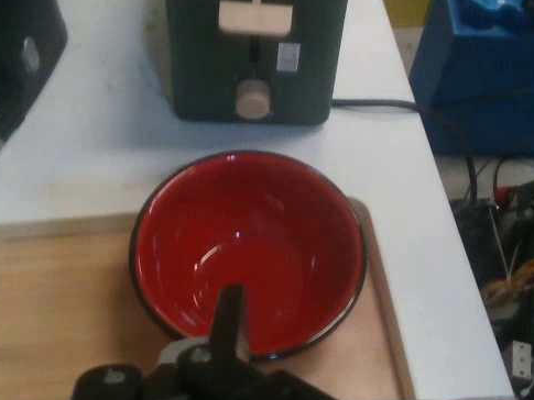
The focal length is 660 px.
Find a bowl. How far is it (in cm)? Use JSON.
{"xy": [255, 221], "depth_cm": 49.0}
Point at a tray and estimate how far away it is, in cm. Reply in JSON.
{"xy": [50, 309], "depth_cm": 46.5}
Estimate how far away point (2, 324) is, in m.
0.457
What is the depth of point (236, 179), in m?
0.477
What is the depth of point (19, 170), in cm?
53.4
